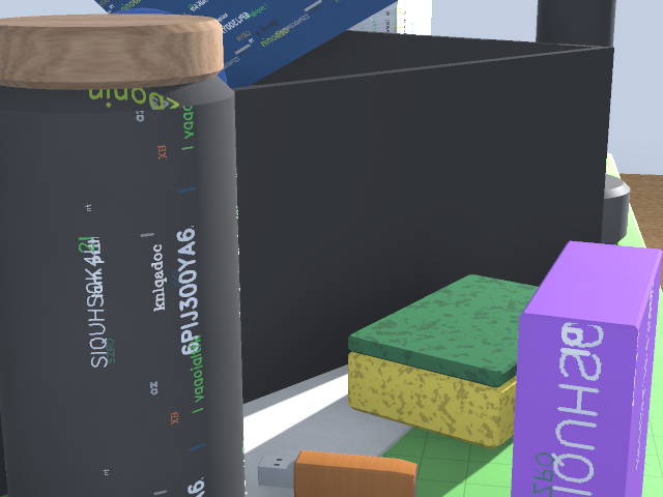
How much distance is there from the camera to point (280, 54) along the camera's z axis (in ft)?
2.02

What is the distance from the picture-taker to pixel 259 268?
0.40 metres

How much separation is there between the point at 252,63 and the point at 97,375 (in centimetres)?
38.9

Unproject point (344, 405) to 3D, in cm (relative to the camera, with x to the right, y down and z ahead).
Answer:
(0.5, 6.0, 40.2)

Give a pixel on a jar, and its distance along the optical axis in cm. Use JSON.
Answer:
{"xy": [112, 254], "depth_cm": 26.2}

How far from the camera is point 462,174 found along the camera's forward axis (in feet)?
1.55

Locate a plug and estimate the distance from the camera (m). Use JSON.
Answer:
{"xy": [340, 475], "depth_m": 0.326}

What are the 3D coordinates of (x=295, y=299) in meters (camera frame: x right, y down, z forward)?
(-0.014, 0.020, 0.413)

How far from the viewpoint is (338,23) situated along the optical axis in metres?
0.58

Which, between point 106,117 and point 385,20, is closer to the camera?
point 106,117

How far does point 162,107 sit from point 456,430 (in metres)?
0.17

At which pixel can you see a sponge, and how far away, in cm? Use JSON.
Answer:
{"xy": [444, 361], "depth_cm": 36.7}

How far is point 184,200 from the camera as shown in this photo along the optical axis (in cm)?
26.8

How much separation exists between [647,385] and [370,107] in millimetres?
181

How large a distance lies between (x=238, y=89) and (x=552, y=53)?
0.657 ft

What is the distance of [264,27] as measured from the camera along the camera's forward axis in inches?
23.80

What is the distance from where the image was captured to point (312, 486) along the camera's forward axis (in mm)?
329

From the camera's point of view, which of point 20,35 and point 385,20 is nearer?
point 20,35

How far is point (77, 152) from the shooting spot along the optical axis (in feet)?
0.84

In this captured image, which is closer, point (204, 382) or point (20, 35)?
point (20, 35)
